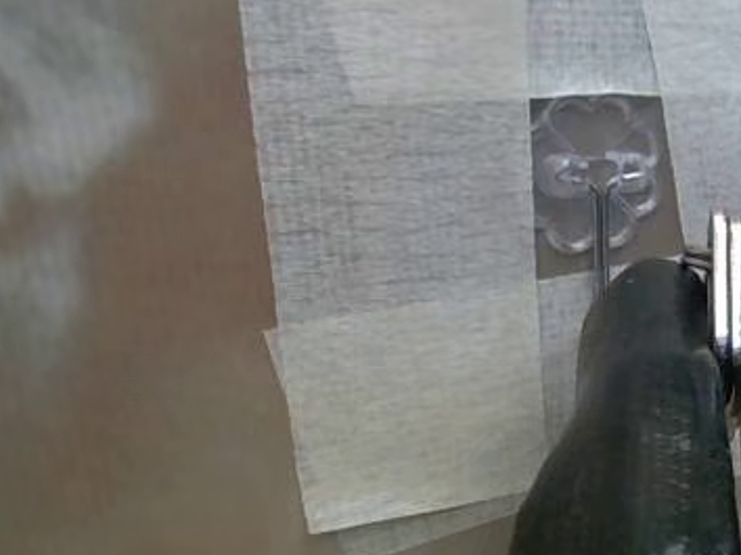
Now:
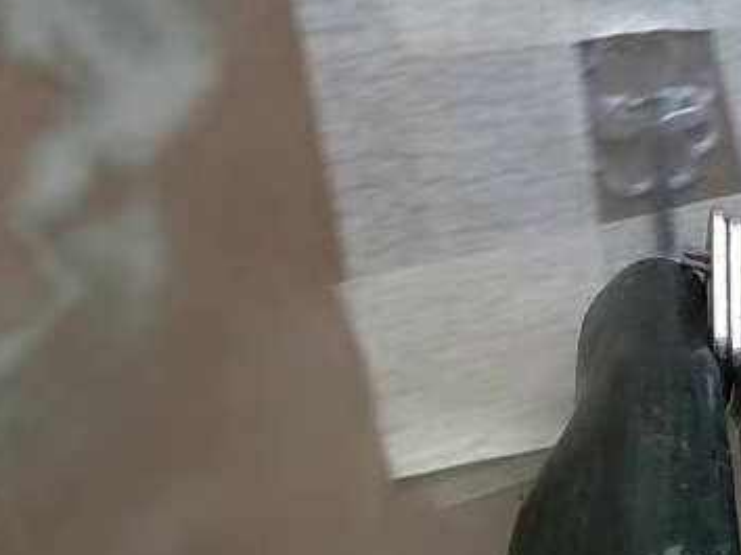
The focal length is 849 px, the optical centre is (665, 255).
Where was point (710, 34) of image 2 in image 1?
[657, 101]
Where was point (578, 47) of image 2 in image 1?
[529, 105]
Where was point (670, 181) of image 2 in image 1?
[609, 240]
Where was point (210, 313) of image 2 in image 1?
[125, 356]
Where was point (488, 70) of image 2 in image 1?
[437, 122]
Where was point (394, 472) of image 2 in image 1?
[312, 526]
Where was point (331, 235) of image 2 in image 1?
[263, 280]
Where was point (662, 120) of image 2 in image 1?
[607, 183]
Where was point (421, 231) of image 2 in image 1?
[357, 280]
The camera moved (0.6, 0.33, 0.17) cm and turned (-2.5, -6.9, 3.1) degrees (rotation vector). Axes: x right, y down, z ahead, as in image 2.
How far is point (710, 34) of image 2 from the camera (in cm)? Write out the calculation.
Match in image 1: (657, 101)
Lens distortion: small
Corrected for the turn = (657, 101) rotated by (2.5, 6.9, -3.1) degrees = (751, 59)
Parallax in x = 751 - 710 = 41 px
Pixels from centre = 751 - 665 = 86 px
Depth = (focal length * move right - pixels from centre * move ahead) / parallax = (849 * 0.6 - 86 * 0.17) / 41 = (509.4 - 14.62) / 41 = 494.78 / 41 = 12.1 cm
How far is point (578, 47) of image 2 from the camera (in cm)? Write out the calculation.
Match in image 1: (529, 105)
Lens distortion: small
Corrected for the turn = (529, 105) rotated by (2.5, 6.9, -3.1) degrees = (623, 73)
Parallax in x = 623 - 578 = 45 px
Pixels from centre = 623 - 665 = -42 px
Depth = (focal length * move right - pixels from centre * move ahead) / parallax = (849 * 0.6 - (-42) * 0.17) / 45 = (509.4 - (-7.14)) / 45 = 516.54 / 45 = 11.5 cm
